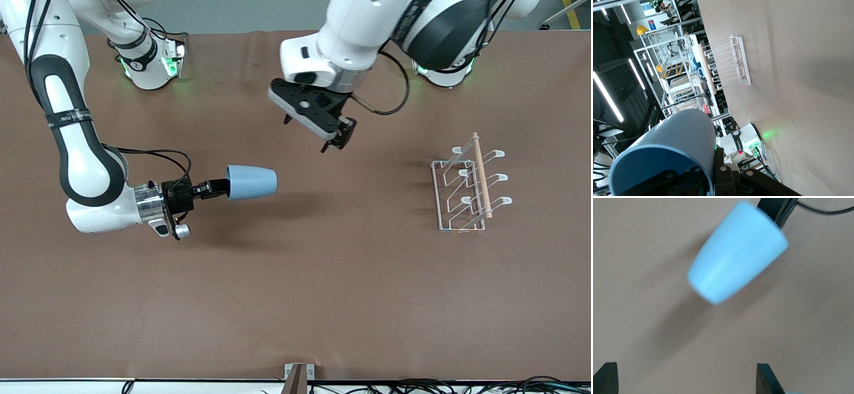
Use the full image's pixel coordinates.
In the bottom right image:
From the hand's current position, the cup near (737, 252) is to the right.
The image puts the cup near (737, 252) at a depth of 28 cm.
